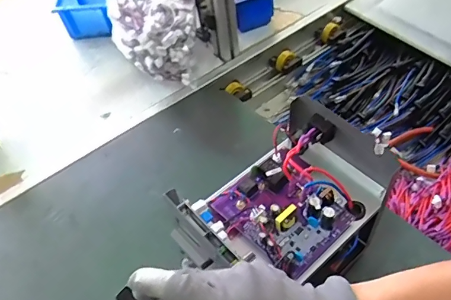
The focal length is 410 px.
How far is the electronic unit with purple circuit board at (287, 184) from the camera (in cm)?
46.3
